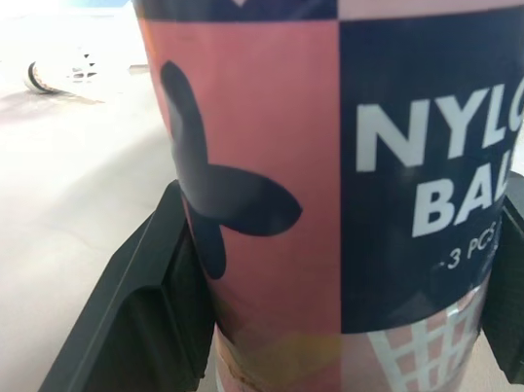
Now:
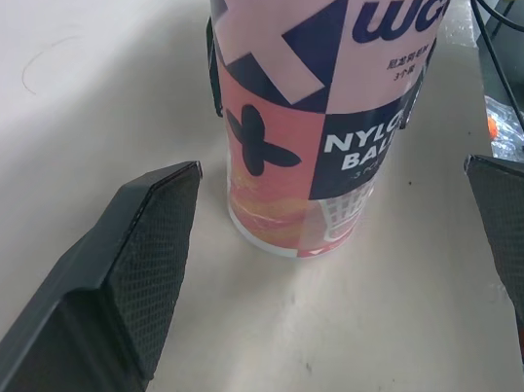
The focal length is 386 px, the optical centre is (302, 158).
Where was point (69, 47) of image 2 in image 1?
out of view
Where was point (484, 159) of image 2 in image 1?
on the gripper
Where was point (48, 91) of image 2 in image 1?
out of view
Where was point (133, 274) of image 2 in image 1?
on the gripper
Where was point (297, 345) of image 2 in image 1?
out of view
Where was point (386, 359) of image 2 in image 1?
out of view
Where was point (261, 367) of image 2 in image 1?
out of view
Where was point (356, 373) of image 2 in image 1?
out of view
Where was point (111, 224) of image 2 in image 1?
on the gripper
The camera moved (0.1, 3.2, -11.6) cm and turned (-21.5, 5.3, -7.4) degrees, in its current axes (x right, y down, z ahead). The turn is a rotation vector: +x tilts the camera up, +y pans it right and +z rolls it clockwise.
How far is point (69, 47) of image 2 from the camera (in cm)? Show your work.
Same point in image 1: out of view, so can't triangulate
Depth ≈ 24.7 cm
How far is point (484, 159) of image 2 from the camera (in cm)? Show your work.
Same point in image 1: it moves with the camera, so can't triangulate
Depth ≈ 9.3 cm
